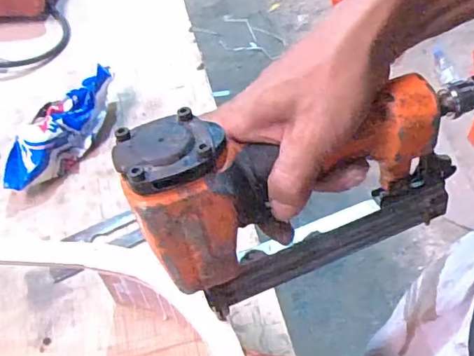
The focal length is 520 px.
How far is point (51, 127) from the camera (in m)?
0.578
